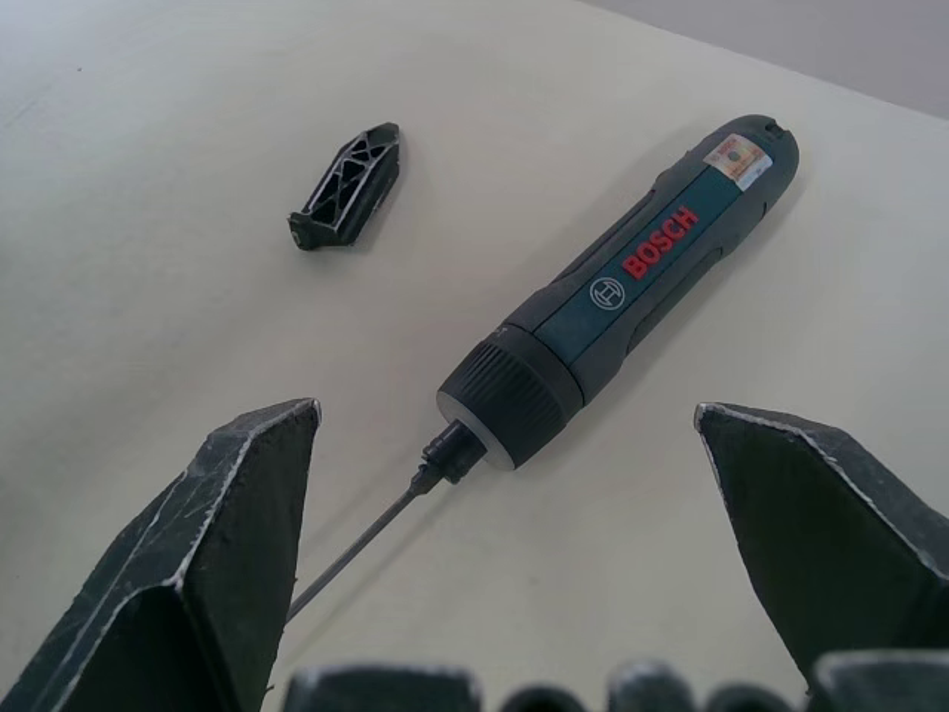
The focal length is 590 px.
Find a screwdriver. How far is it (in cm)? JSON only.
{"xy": [638, 282], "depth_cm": 18.7}
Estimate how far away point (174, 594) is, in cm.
5.6
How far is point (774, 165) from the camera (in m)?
0.208
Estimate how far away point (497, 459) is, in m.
0.175
